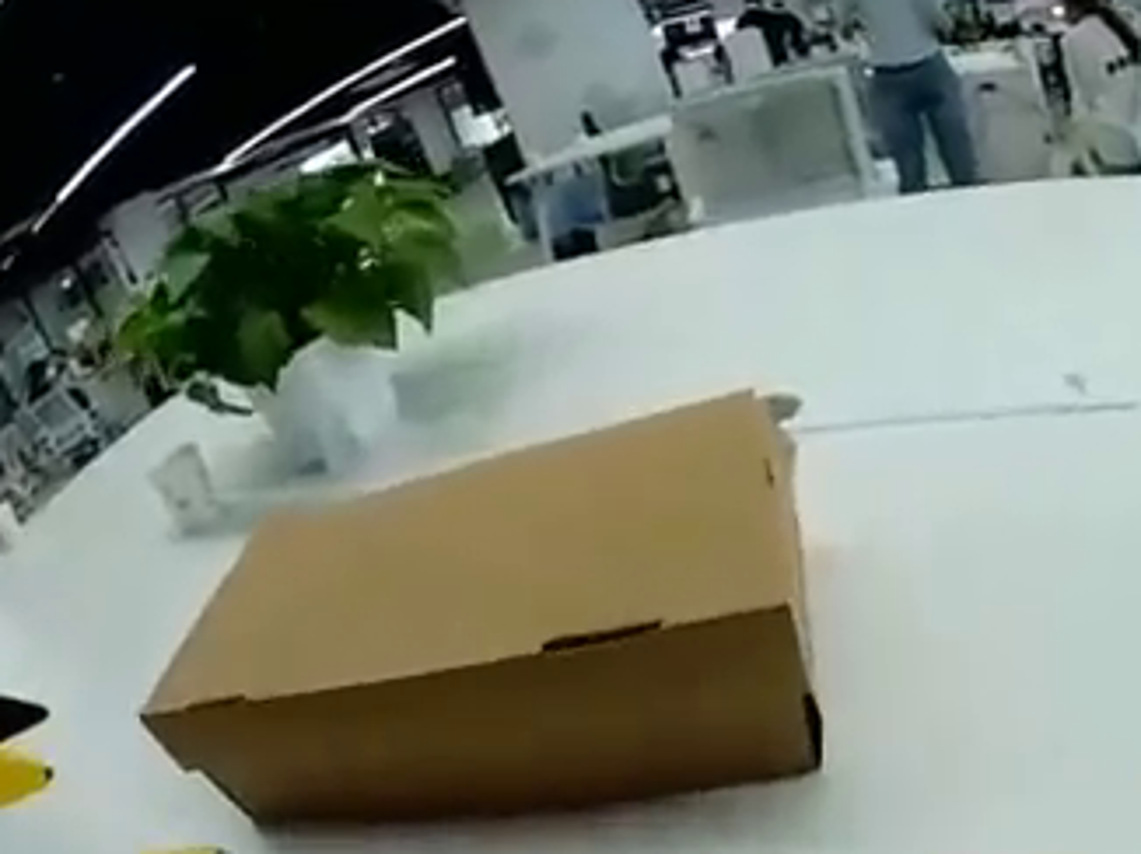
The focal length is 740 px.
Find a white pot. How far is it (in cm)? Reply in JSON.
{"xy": [334, 404], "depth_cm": 71.4}
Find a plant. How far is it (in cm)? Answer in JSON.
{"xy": [341, 253], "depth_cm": 64.6}
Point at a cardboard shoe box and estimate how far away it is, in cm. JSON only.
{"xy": [558, 624], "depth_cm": 24.9}
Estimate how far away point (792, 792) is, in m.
0.261
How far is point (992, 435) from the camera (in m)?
0.386
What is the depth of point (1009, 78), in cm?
213.3
